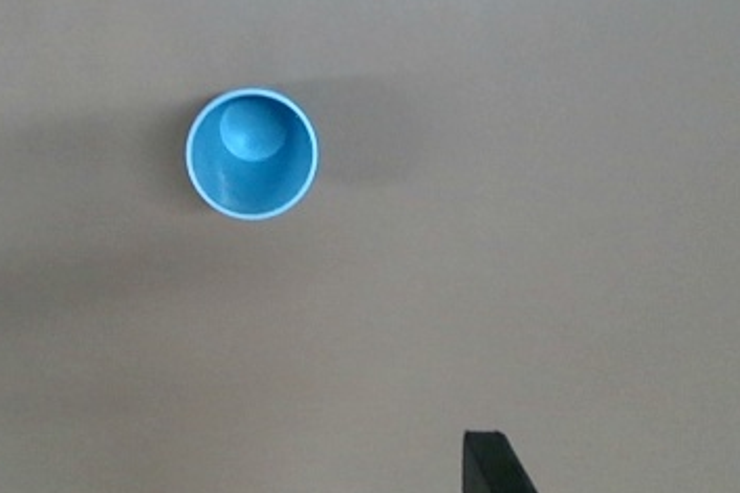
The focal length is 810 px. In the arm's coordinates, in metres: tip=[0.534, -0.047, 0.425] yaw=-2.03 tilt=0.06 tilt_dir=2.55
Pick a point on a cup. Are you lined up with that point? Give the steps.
Cup: at (252, 154)
Going straight down, the gripper lands at: (261, 136)
Error right in the picture ≈ -0.007 m
Error up in the picture ≈ -0.013 m
Picture right, in the arm's axes = (cos(yaw), sin(yaw)) = (cos(-2.03), sin(-2.03)) = (-0.443, -0.896)
Picture up, in the arm's axes = (-sin(yaw), cos(yaw)) = (0.896, -0.443)
Move = error right × picture right + error up × picture up = -0.007 × (-0.443, -0.896) + (-0.013) × (0.896, -0.443) = (-0.009, 0.012) m
Goal = tip + move = (0.534, -0.047) + (-0.009, 0.012) = (0.525, -0.035) m
Distance to move = √((-0.009)² + 0.012²) = 0.015 m
Lined up (within 0.02 m)? 0.015 < 0.02, so yes
